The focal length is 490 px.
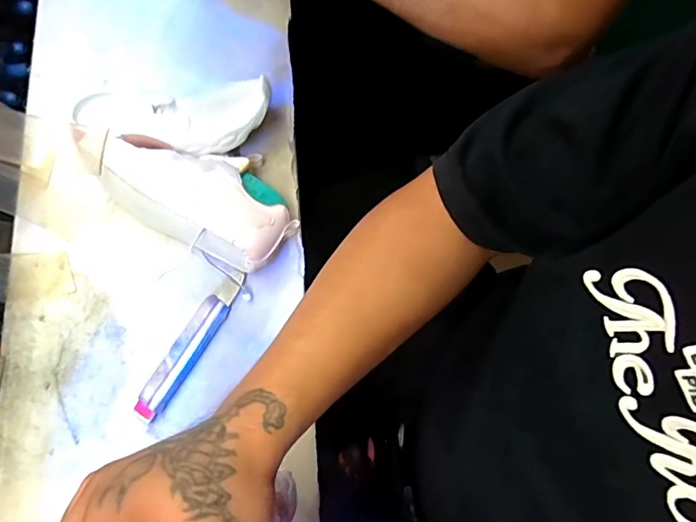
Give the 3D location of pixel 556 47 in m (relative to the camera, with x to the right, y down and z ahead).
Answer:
(0.191, -0.196, 0.452)

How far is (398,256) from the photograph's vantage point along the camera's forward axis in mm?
332

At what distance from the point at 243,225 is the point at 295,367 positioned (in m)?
0.194

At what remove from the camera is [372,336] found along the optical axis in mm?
323

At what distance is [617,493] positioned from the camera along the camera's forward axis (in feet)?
0.838

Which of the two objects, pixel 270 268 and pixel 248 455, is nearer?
pixel 248 455

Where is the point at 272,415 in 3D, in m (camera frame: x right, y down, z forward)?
(-0.043, 0.089, 0.282)

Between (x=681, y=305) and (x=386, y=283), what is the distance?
163mm

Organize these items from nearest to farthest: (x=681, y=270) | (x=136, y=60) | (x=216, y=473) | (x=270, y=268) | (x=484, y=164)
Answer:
(x=681, y=270), (x=216, y=473), (x=484, y=164), (x=270, y=268), (x=136, y=60)

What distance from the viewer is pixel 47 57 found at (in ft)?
1.838

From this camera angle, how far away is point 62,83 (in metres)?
0.552

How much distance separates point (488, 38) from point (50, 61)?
1.571ft

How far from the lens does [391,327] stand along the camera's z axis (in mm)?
332

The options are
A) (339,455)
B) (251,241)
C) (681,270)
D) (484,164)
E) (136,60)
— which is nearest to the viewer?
(681,270)

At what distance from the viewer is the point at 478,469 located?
1.210 ft

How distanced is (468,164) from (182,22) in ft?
1.422

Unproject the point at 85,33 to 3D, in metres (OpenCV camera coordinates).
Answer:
(-0.306, -0.265, 0.574)

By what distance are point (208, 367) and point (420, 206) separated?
0.272 meters

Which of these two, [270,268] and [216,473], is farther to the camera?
[270,268]

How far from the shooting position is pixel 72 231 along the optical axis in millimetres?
501

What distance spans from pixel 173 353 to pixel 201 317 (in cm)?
4.2

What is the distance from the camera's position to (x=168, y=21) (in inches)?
23.14

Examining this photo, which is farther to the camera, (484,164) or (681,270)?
(484,164)
